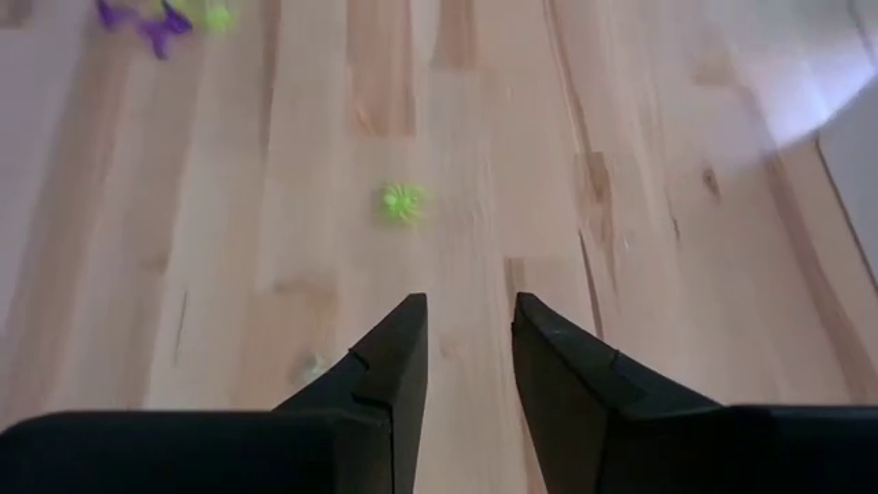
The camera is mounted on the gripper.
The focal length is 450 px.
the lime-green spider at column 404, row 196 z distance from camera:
9.8 inches.
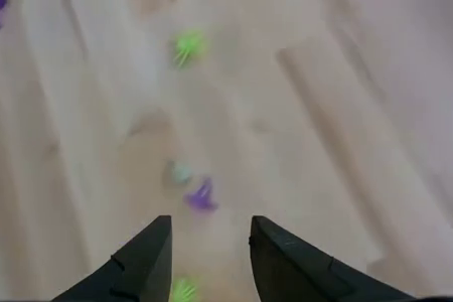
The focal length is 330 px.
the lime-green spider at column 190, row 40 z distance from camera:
9.9 inches.
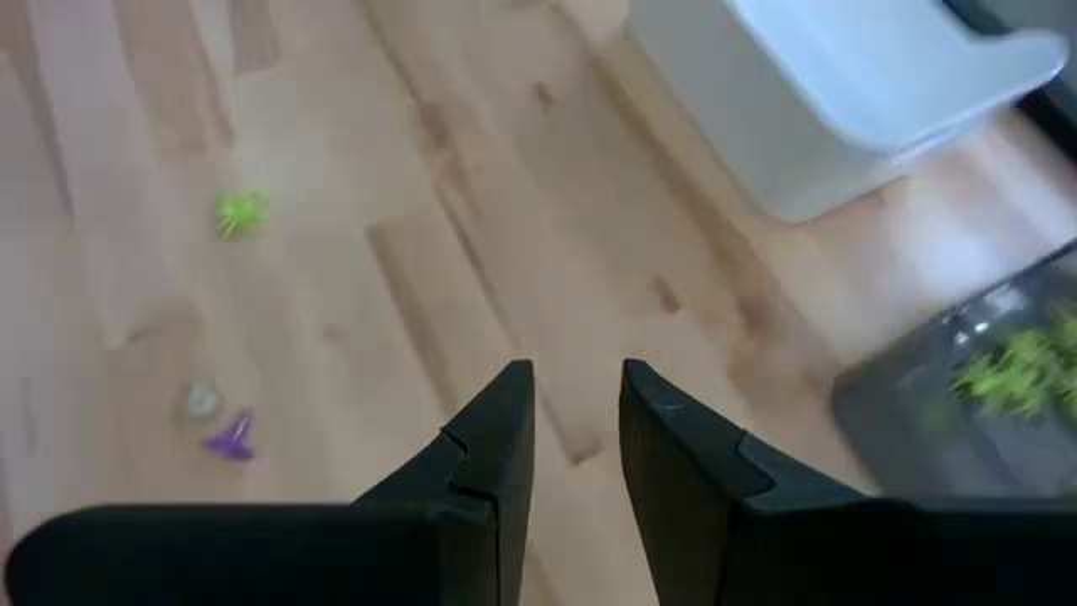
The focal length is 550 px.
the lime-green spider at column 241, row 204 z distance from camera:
11.3 inches.
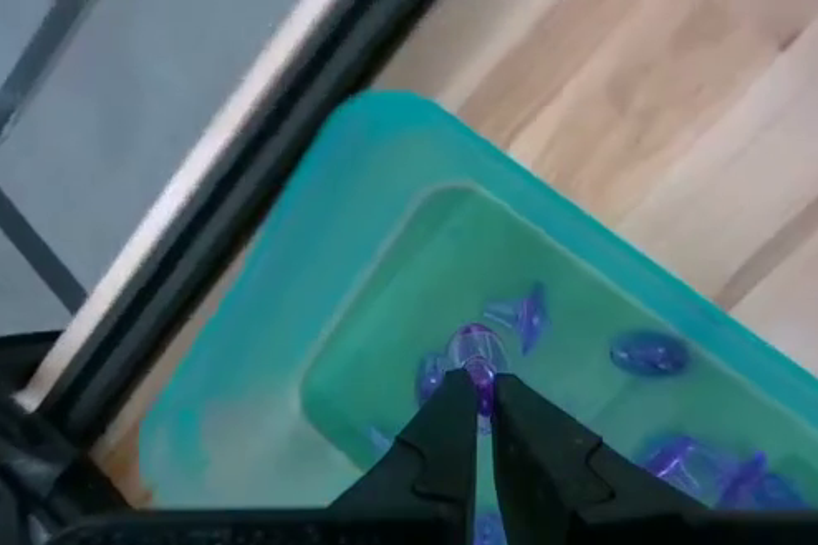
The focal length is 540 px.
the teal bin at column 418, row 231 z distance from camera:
7.5 inches.
